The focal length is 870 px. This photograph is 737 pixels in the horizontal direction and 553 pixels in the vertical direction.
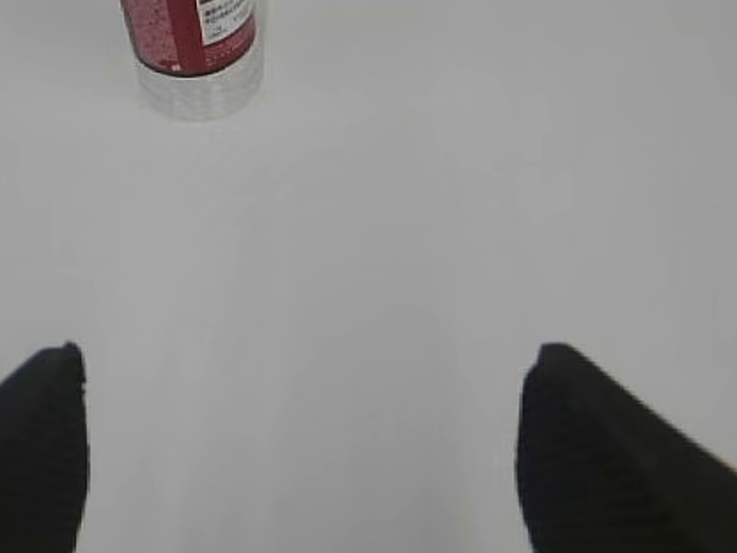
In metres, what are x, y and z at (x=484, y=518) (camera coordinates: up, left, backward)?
(-0.087, -0.041, -0.329)

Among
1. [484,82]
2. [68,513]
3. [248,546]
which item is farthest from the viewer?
[484,82]

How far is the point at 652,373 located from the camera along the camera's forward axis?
14.27 inches

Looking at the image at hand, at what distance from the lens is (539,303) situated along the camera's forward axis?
37.7 cm

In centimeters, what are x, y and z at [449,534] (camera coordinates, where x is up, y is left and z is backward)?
(-9.1, -2.8, -32.6)

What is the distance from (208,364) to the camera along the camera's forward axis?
355 millimetres

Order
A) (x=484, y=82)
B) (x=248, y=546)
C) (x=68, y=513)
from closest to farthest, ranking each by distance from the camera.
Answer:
1. (x=68, y=513)
2. (x=248, y=546)
3. (x=484, y=82)

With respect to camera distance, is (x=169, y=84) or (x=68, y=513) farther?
(x=169, y=84)

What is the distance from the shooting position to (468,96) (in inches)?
17.18

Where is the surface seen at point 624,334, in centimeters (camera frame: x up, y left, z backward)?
(-2.3, -10.5, -37.2)

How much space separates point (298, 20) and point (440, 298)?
183mm

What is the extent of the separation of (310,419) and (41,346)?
115 mm

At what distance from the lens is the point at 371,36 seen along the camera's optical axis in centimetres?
45.5

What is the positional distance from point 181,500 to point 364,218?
0.145 meters

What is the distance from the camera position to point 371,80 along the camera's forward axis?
1.440ft

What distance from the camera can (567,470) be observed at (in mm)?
105

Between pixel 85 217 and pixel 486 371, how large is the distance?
0.189m

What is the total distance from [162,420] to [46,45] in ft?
0.725

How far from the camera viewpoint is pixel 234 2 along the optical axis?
376 millimetres

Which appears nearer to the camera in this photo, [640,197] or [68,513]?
[68,513]

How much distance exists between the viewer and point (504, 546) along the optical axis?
324mm

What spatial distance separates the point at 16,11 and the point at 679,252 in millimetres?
356
